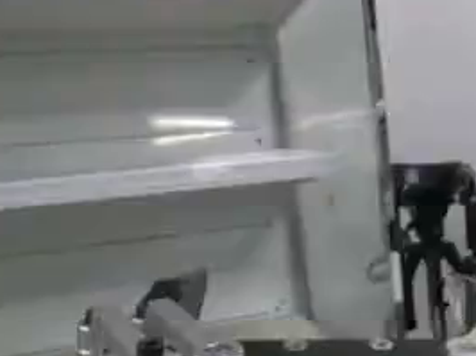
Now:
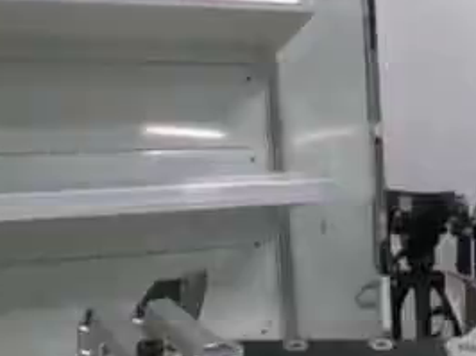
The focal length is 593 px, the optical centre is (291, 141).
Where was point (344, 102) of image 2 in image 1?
[346, 79]
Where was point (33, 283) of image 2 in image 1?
[48, 271]
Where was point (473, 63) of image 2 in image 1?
[475, 35]
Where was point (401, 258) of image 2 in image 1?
[411, 230]
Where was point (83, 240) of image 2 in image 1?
[95, 227]
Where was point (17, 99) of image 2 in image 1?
[22, 91]
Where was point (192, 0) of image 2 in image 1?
out of view
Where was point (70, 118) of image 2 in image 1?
[76, 108]
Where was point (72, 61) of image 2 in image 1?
[74, 51]
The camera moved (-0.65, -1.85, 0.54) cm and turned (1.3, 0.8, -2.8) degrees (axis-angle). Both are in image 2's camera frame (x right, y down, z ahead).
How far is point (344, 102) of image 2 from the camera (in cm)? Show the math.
In image 1: (346, 79)
Lens distortion: small
Corrected for the turn = (346, 79) rotated by (-1.3, -0.8, 2.8) degrees = (340, 95)
Disparity in y = 95 - 102 = -7 px, too small to triangulate
Estimated depth: about 104.2 cm
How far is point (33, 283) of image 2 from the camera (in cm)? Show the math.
In image 1: (48, 271)
Lens distortion: small
Corrected for the turn = (48, 271) rotated by (-1.3, -0.8, 2.8) degrees = (31, 274)
Disparity in y = 274 - 283 = -9 px, too small to triangulate
Estimated depth: about 120.9 cm
